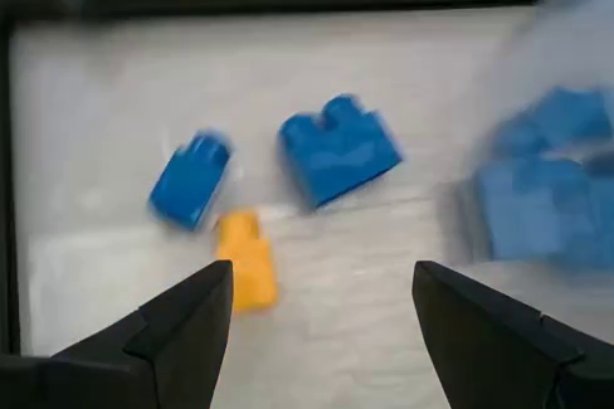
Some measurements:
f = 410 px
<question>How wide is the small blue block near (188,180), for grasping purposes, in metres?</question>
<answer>0.03 m</answer>
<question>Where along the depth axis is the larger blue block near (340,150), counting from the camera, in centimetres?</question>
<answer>26 cm</answer>
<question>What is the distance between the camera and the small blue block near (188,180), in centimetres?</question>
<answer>24 cm</answer>
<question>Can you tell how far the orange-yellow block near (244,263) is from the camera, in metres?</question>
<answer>0.24 m</answer>
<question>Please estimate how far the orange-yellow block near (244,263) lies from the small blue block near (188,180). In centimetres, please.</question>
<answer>6 cm</answer>
